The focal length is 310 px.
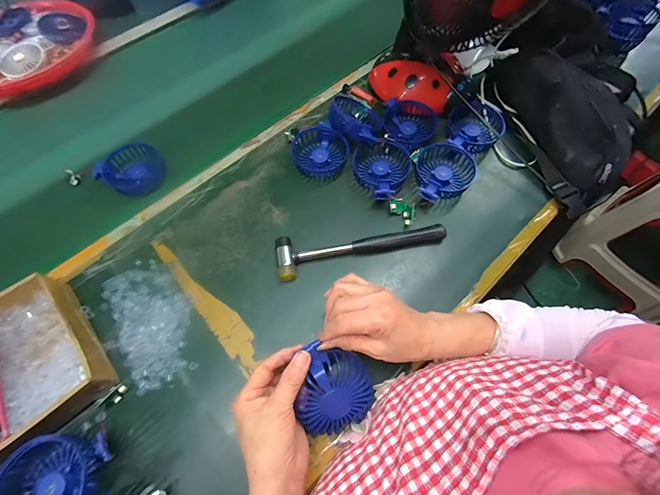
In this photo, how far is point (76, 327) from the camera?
37.4 cm

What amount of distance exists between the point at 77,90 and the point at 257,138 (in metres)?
0.491

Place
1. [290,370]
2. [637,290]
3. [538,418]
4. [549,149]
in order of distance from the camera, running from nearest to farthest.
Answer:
1. [538,418]
2. [290,370]
3. [549,149]
4. [637,290]

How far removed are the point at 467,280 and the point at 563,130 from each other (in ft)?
0.899

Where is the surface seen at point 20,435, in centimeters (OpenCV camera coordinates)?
(-32.9, 19.9, 32.9)

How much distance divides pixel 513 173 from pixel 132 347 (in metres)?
0.604

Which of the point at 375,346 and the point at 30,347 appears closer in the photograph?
the point at 375,346

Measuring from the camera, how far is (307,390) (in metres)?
0.314

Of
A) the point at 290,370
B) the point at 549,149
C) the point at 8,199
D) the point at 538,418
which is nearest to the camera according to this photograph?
the point at 538,418

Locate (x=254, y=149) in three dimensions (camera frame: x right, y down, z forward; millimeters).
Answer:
(-127, -166, 522)

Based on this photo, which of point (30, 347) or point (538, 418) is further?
point (30, 347)

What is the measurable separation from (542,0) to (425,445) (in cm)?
53.1

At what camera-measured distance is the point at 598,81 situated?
1.603 feet

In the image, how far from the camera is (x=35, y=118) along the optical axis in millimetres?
650

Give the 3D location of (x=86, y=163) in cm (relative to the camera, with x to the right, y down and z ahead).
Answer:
(-58.7, -20.2, 74.6)

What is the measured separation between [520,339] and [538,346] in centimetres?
2.3

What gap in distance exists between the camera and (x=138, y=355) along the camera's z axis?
385 millimetres

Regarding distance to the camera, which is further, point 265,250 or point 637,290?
point 637,290

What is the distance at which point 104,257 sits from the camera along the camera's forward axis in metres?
0.449

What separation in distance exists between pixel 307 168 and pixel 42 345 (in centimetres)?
42.5

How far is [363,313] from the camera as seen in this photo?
29.8 centimetres

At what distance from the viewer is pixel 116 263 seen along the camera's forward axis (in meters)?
0.444

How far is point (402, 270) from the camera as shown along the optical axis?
436mm
